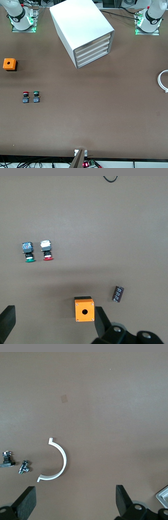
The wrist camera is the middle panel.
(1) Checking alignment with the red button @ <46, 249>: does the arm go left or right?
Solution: left
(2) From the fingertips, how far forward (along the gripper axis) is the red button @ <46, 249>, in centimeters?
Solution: 37.8 cm
